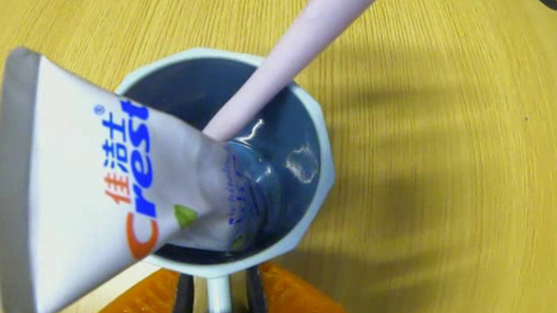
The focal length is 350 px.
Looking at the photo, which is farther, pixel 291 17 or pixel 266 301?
pixel 291 17

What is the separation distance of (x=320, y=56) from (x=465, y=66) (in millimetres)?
127

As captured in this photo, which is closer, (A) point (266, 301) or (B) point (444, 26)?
(A) point (266, 301)

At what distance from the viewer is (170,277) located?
123mm

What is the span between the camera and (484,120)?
228 millimetres

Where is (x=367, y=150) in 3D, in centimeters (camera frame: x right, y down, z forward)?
(5.7, -0.3, 21.2)

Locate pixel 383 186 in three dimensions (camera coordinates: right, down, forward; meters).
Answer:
(0.066, 0.022, 0.207)

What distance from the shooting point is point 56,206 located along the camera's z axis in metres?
0.042

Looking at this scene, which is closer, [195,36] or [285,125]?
[285,125]

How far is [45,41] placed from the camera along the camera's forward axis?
21.0 cm

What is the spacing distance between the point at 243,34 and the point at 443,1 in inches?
7.78

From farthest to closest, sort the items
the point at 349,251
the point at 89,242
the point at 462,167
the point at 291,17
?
the point at 291,17 > the point at 462,167 > the point at 349,251 > the point at 89,242

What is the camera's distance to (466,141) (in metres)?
0.221

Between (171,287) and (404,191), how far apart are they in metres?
0.153

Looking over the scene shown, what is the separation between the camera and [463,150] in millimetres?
219

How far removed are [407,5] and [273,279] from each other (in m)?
0.264

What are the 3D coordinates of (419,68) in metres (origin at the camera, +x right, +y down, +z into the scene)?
(0.110, -0.072, 0.235)

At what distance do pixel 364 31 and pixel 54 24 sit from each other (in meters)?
0.255

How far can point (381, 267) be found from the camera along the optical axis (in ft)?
0.630

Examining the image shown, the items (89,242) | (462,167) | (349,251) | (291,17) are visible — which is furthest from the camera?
(291,17)

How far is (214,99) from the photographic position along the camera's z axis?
0.133 metres

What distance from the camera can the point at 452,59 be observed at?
241 mm

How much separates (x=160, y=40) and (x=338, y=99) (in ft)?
0.448
